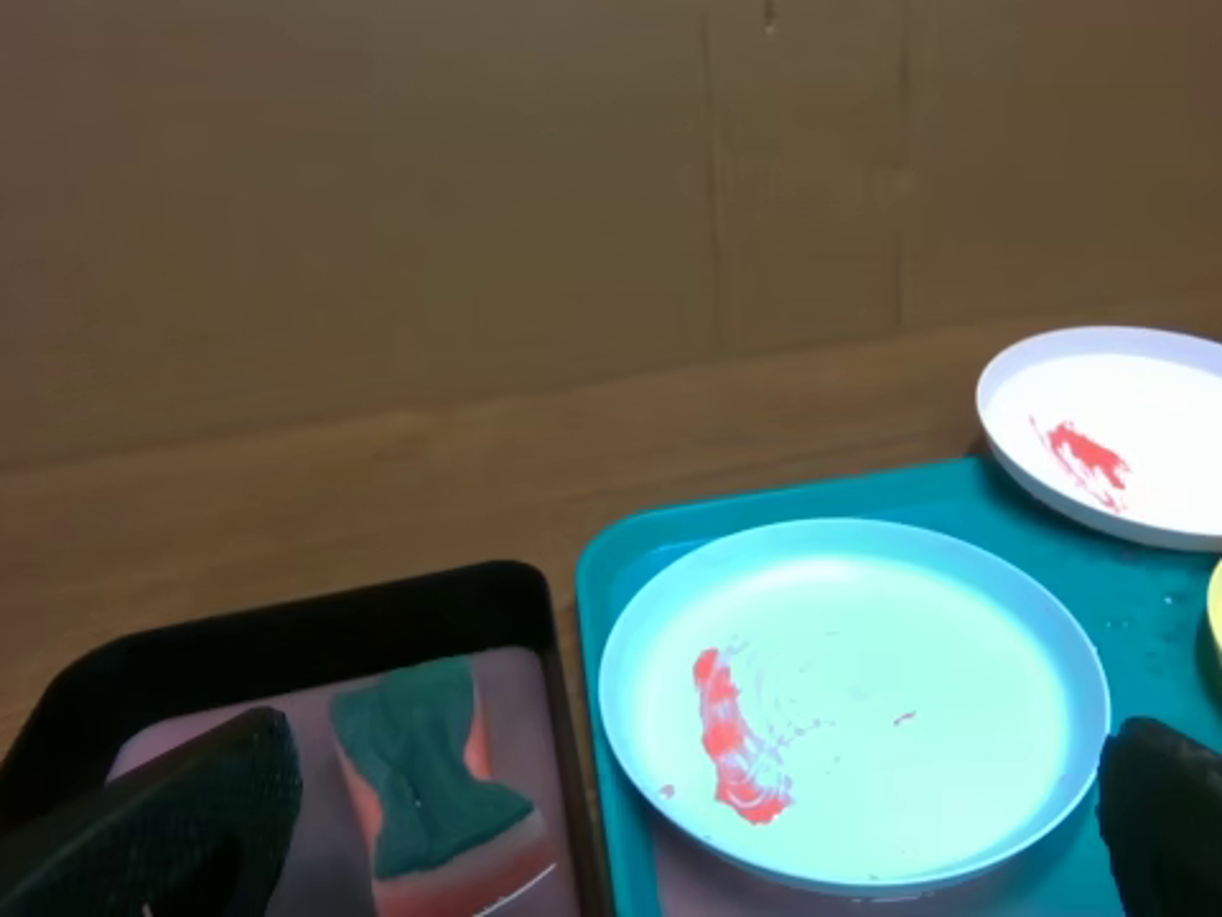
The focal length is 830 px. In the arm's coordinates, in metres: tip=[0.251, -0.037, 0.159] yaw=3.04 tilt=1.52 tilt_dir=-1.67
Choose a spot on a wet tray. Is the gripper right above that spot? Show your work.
Wet tray: pixel (1131, 587)
Going straight down, the gripper lands: below the picture
Error right in the picture ≈ 0.186 m
Error up in the picture ≈ 0.227 m
Picture right, in the arm's axes = (cos(yaw), sin(yaw)) = (cos(3.04), sin(3.04)) = (-0.995, 0.101)
Picture up, in the arm's axes = (-sin(yaw), cos(yaw)) = (-0.101, -0.995)
Move = error right × picture right + error up × picture up = 0.186 × (-0.995, 0.101) + 0.227 × (-0.101, -0.995) = (-0.208, -0.207) m
Target = tip + move = (0.251, -0.037) + (-0.208, -0.207) = (0.043, -0.244) m
Length of the move = √((-0.208)² + (-0.207)²) = 0.293 m
Lined up (within 0.02 m)? 0.293 ≥ 0.02, so no
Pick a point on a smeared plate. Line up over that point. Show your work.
Smeared plate: pixel (1159, 431)
Going straight down, the gripper lands: below the picture
Error right in the picture ≈ 0.248 m
Error up in the picture ≈ 0.338 m
Picture right, in the arm's axes = (cos(yaw), sin(yaw)) = (cos(3.04), sin(3.04)) = (-0.995, 0.101)
Picture up, in the arm's axes = (-sin(yaw), cos(yaw)) = (-0.101, -0.995)
Move = error right × picture right + error up × picture up = 0.248 × (-0.995, 0.101) + 0.338 × (-0.101, -0.995) = (-0.281, -0.311) m
Target = tip + move = (0.251, -0.037) + (-0.281, -0.311) = (-0.030, -0.348) m
Length of the move = √((-0.281)² + (-0.311)²) = 0.419 m
Already lined up (within 0.02 m)? 0.419 ≥ 0.02, so no
